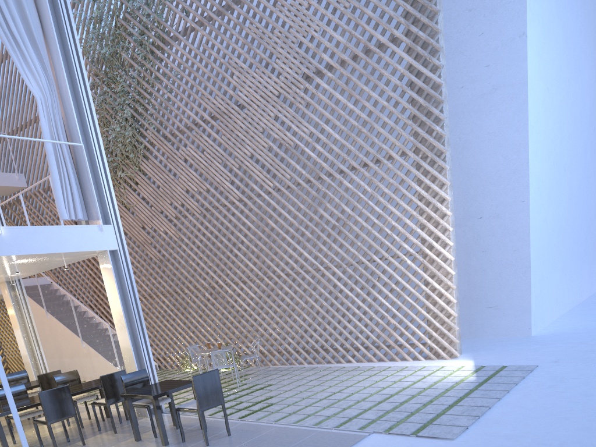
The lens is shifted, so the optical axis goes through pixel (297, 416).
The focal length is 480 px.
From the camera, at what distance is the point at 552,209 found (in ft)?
16.1

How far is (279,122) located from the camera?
18.3 ft

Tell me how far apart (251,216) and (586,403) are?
3485mm

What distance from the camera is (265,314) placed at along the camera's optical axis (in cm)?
498

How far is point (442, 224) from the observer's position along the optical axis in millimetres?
3793

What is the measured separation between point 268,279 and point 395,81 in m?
1.96

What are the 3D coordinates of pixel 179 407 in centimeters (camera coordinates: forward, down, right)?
(283, -5, -70)

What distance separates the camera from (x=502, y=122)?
4.20 meters

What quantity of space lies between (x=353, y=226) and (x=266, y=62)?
163cm

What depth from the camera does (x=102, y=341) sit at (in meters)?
6.12

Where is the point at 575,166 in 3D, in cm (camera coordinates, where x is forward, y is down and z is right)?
(559, -292, 324)

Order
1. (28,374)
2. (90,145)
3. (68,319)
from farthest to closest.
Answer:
(68,319) → (28,374) → (90,145)

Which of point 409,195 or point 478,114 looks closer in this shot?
point 409,195

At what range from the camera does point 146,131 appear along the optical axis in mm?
5082

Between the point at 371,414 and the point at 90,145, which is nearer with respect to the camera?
the point at 371,414

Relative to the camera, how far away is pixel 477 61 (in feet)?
13.7

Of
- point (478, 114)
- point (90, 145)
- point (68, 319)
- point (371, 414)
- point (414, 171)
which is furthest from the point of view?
point (68, 319)

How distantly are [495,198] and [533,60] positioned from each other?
3.57 feet

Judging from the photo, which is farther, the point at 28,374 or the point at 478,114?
the point at 28,374

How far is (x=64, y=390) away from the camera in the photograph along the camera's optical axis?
3046 mm

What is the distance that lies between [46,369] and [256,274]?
2342 mm

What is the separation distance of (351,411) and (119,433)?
63.8 inches

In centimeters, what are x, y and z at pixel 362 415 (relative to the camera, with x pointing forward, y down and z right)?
(287, 0, 39)
